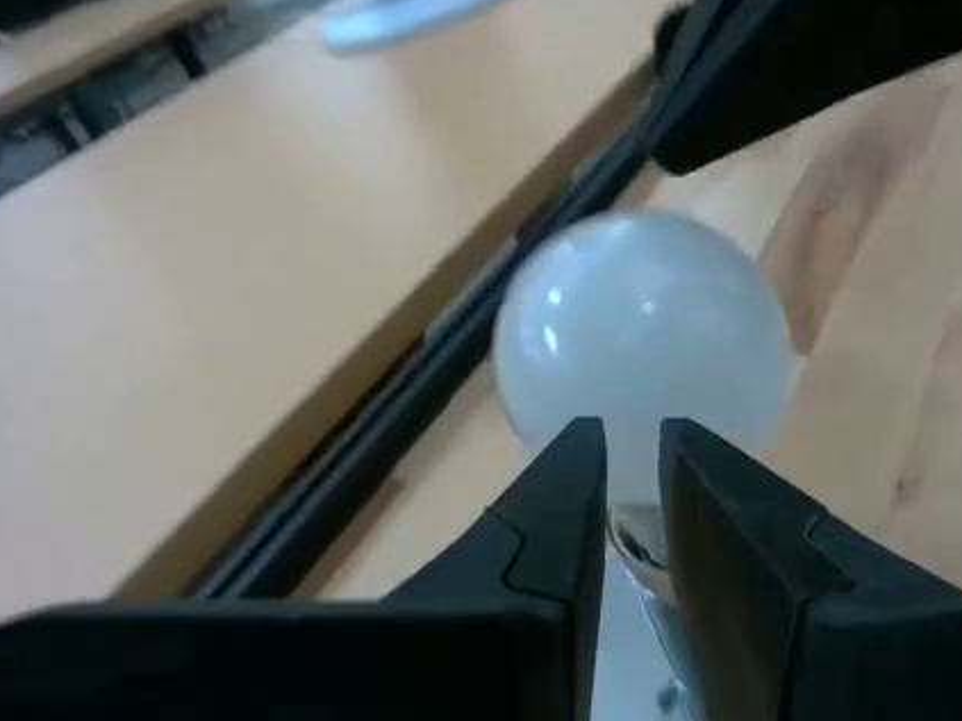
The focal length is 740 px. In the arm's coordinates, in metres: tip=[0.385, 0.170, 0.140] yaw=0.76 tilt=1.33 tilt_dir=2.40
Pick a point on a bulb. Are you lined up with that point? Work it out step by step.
Bulb: at (642, 330)
Going straight down, the gripper lands: below the picture
Offset right in the picture ≈ 0.004 m
Offset up in the picture ≈ 0.021 m
Picture right, in the arm's axes = (cos(yaw), sin(yaw)) = (cos(0.76), sin(0.76)) = (0.725, 0.689)
Picture up, in the arm's axes = (-sin(yaw), cos(yaw)) = (-0.689, 0.725)
Move = offset right × picture right + offset up × picture up = 0.004 × (0.725, 0.689) + 0.021 × (-0.689, 0.725) = (-0.012, 0.018) m
Target = tip + move = (0.385, 0.170) + (-0.012, 0.018) = (0.373, 0.188) m
Distance to move = √((-0.012)² + 0.018²) = 0.022 m
Lined up (within 0.02 m)? 0.022 ≥ 0.02, so no
